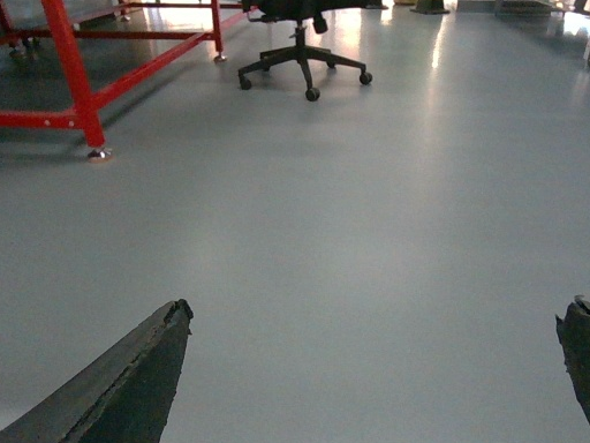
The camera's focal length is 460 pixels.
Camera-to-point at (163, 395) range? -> 9 centimeters
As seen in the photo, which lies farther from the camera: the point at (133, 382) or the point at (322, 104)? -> the point at (322, 104)
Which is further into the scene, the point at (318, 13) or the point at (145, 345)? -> the point at (318, 13)
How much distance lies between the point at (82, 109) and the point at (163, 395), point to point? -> 160 centimeters
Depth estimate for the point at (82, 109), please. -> 150 centimeters
